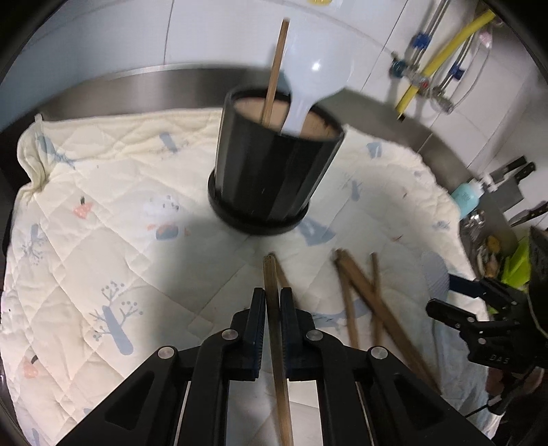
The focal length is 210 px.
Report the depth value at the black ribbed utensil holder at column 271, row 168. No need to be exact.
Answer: 15 centimetres
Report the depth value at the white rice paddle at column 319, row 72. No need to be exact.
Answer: 16 centimetres
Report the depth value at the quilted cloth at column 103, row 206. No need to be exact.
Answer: 17 centimetres
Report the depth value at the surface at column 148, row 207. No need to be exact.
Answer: 19 centimetres
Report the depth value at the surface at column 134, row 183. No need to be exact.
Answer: 20 centimetres
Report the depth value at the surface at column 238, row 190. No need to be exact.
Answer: 17 centimetres
